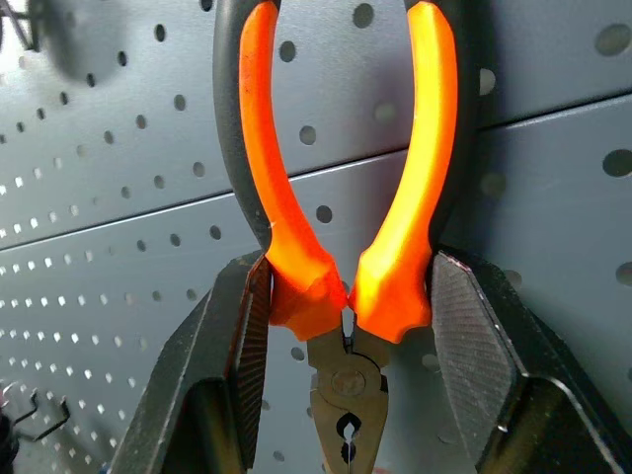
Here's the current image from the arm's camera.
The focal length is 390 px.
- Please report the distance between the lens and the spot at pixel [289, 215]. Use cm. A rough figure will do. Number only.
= 8
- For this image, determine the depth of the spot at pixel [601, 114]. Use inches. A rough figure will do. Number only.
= 3
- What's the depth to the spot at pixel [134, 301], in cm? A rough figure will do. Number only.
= 19
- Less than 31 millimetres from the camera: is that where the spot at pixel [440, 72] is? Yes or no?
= no
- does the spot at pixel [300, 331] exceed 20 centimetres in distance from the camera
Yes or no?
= no
